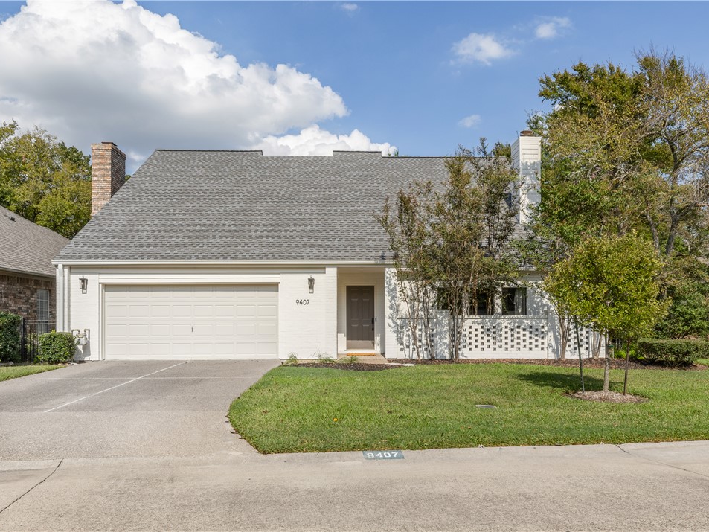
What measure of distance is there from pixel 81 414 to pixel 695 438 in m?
8.47

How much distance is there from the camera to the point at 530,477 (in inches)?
205

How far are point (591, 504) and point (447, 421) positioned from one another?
108 inches

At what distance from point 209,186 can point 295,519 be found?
15.9 m

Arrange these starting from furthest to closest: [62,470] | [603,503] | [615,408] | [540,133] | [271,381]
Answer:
[540,133] > [271,381] > [615,408] > [62,470] > [603,503]

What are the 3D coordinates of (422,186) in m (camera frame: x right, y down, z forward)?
(1.88, -2.19, 14.52)

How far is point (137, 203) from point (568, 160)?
46.3ft

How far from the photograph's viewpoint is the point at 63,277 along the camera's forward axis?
14.7 m

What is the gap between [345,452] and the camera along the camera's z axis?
600 centimetres

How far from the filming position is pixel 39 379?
11435mm

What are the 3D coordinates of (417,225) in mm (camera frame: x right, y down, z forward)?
(1696, -1101, 14189)

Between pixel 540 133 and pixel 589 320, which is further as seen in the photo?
pixel 540 133

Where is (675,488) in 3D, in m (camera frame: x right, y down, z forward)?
(2.96, 2.05, 4.92)

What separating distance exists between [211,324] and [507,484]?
1183cm

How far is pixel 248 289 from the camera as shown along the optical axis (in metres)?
15.5

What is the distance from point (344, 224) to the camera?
16747 mm

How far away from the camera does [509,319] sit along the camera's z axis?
49.9 ft

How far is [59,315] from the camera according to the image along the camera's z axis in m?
14.7

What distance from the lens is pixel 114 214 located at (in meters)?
16.8

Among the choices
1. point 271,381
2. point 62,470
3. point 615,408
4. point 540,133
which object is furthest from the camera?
point 540,133

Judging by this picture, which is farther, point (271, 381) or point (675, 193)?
point (675, 193)

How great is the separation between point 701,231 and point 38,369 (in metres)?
20.7

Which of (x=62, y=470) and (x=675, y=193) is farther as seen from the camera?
(x=675, y=193)
